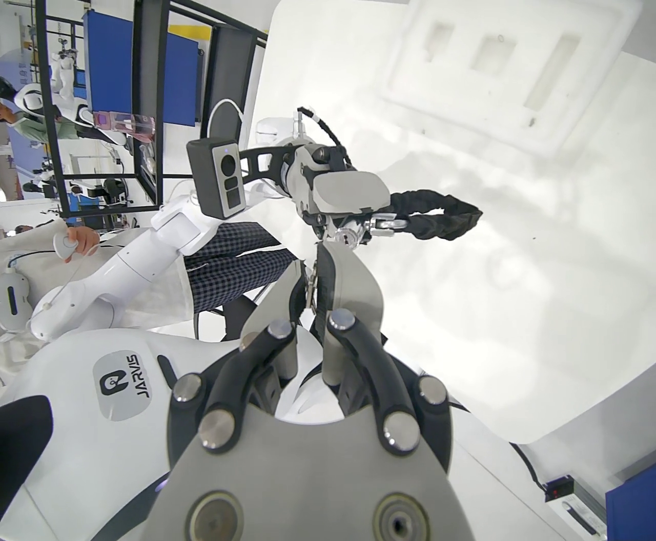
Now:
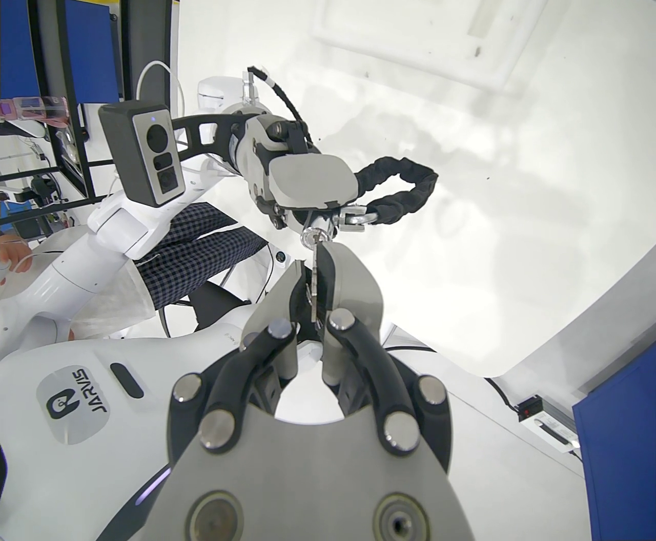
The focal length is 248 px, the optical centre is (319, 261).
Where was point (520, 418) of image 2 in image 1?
[547, 498]
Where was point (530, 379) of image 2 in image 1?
[564, 457]
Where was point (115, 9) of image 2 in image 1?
[203, 45]
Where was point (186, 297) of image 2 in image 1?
[221, 307]
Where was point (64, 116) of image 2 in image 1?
[150, 133]
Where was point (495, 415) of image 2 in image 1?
[518, 489]
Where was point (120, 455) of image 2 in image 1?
[153, 441]
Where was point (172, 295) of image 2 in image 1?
[212, 303]
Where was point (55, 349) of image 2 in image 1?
[115, 333]
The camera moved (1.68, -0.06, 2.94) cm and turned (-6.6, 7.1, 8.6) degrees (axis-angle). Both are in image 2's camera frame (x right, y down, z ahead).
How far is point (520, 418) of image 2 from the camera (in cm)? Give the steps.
Same point in image 1: (547, 498)
Lens distortion: too large to triangulate
Depth ≈ 105.0 cm
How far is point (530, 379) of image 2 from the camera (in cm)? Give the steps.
Same point in image 1: (564, 457)
Lens distortion: too large to triangulate
Depth ≈ 103.8 cm
